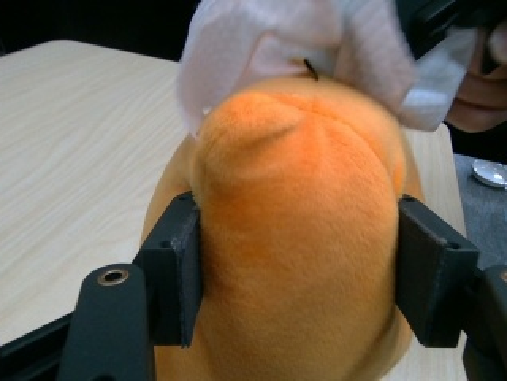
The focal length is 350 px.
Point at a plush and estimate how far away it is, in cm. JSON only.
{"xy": [295, 167], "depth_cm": 7.6}
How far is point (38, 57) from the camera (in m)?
0.48
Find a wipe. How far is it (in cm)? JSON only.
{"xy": [255, 38], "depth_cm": 10.5}
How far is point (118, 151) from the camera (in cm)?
32.2
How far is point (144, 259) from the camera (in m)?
0.07
